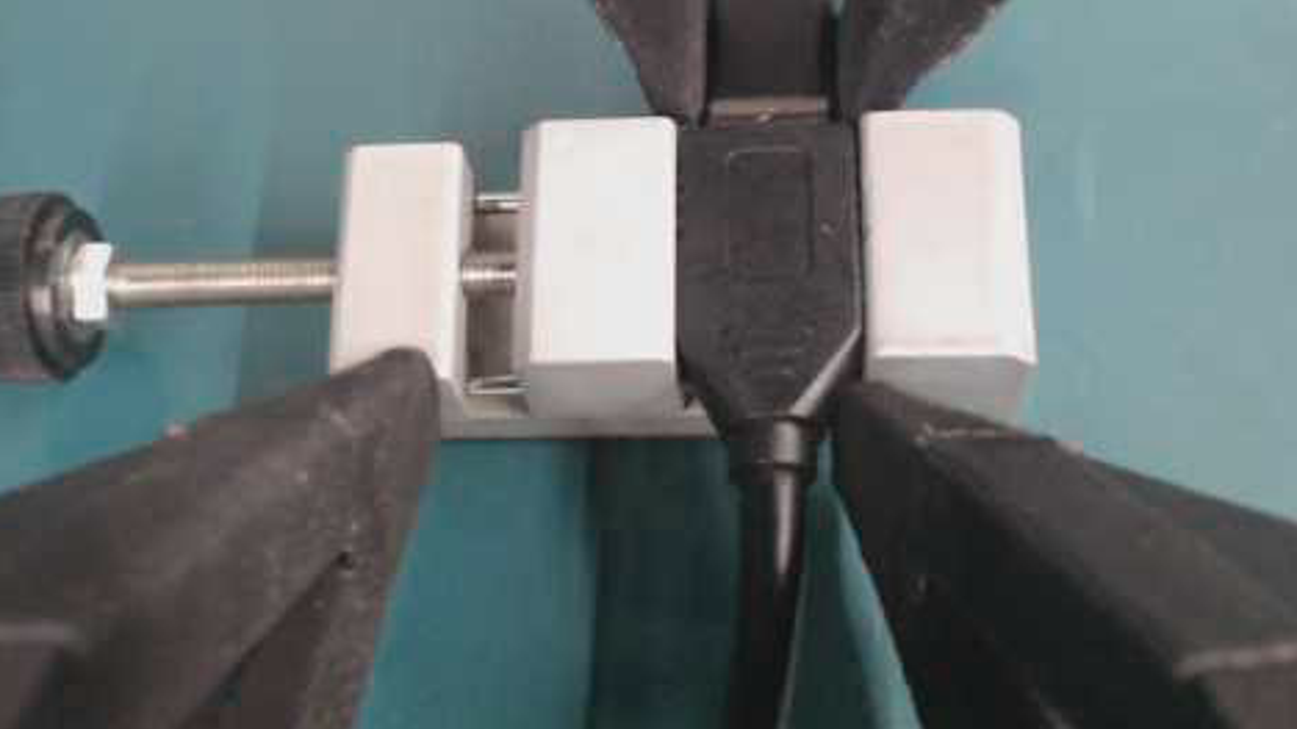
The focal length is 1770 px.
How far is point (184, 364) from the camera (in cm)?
18.8
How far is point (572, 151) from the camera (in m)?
0.161
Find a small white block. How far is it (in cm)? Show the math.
Location: (943, 209)
Endpoints: (866, 268), (1027, 264)
Size in the image = sqrt((1027 - 866)**2 + (268 - 264)**2) = 161 px
Physical size ~ 1.4 cm
Depth = focal length * physical size / size in the image = 1770 * 1.4 / 161 = 15.4 cm
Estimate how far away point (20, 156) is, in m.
0.199
